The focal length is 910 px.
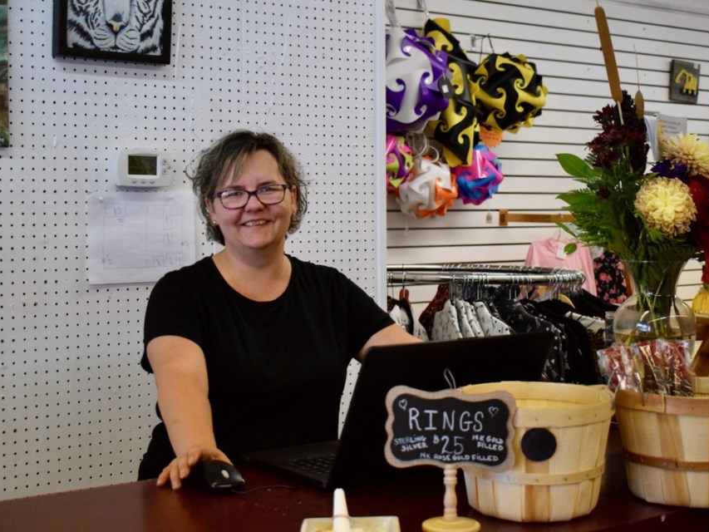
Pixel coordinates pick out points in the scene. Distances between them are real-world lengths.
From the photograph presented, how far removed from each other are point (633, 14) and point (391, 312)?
3.61 m

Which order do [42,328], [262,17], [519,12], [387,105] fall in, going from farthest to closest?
[519,12] → [387,105] → [262,17] → [42,328]

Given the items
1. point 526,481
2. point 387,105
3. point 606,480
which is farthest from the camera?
point 387,105

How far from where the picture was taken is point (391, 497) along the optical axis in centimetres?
158

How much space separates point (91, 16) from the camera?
2547 millimetres

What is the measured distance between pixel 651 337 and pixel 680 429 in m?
0.29

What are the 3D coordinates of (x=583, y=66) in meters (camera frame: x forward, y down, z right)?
(5.71, -1.26, 1.45)

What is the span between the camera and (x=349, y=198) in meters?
3.15

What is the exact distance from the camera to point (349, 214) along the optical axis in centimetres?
315

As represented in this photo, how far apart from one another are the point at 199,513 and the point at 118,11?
1.66 meters

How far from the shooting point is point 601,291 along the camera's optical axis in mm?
5142

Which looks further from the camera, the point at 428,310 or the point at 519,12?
the point at 519,12

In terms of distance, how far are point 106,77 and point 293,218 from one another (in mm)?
678

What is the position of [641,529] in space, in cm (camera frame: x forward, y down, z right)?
(145, 42, 46)

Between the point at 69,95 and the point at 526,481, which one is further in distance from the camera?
the point at 69,95

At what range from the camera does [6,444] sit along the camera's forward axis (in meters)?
1.51

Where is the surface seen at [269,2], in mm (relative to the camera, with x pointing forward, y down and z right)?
(2929, -849, -273)

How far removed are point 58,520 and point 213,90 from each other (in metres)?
1.69

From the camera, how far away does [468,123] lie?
14.8ft

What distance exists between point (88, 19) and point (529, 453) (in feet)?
5.99

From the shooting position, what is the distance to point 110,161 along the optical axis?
2.61 metres

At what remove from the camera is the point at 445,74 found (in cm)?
431
